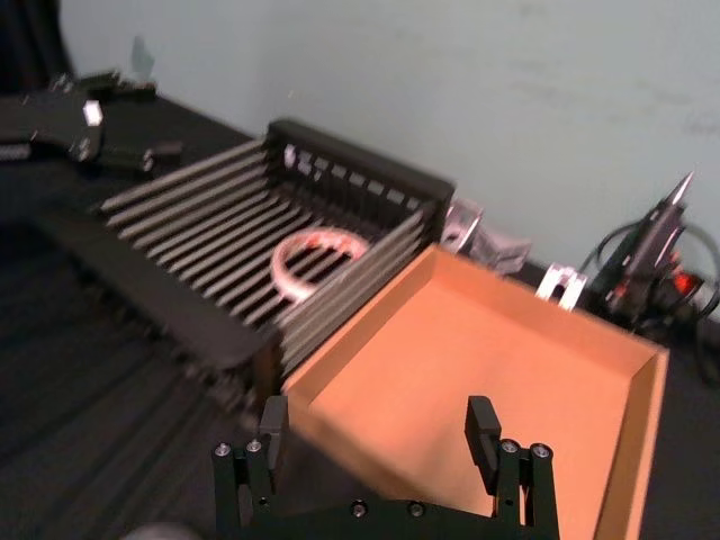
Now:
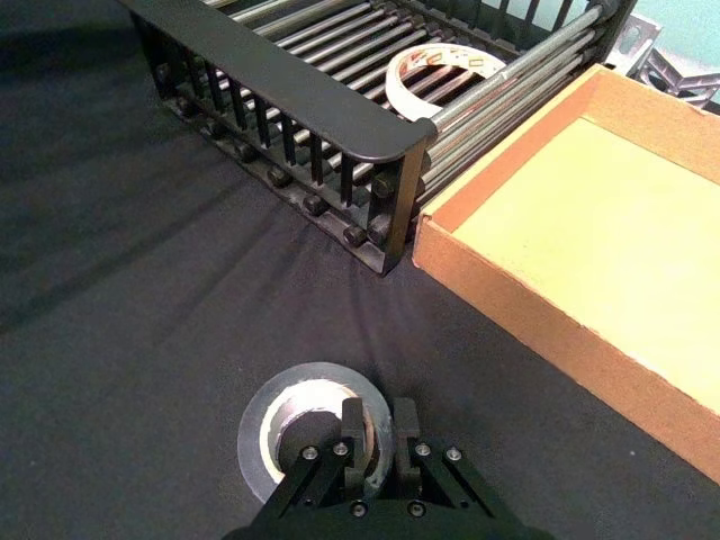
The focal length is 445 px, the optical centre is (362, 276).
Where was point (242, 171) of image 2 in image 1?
[147, 349]
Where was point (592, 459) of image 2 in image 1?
out of view
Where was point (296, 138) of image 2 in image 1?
hidden
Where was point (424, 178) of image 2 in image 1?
[284, 359]
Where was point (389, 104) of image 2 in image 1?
[273, 282]
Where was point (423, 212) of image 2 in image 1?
[284, 385]
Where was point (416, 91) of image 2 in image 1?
[297, 270]
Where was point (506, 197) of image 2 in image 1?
[366, 356]
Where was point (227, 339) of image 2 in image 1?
[120, 509]
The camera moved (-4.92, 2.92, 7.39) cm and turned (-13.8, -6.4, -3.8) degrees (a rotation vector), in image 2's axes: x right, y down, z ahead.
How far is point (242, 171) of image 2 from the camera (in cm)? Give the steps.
Same point in image 1: (147, 349)
Lens distortion: small
With the camera's turn undone = (147, 349) rotated by (13.8, 6.4, 3.8) degrees = (206, 228)
Disparity in y = 228 − 171 = 57 px
Pixels from centre = 228 − 276 = -48 px
Depth = (focal length × move down − pixels from centre × move ahead) ÷ disparity = (445 × 2.92 − (-48) × 7.39) ÷ 57 = (1299.4 − (-354.72)) ÷ 57 = 1654.12 ÷ 57 = 29.0 cm
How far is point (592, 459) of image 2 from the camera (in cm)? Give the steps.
Same point in image 1: out of view, so can't triangulate
Depth by eye ≈ 18.9 cm
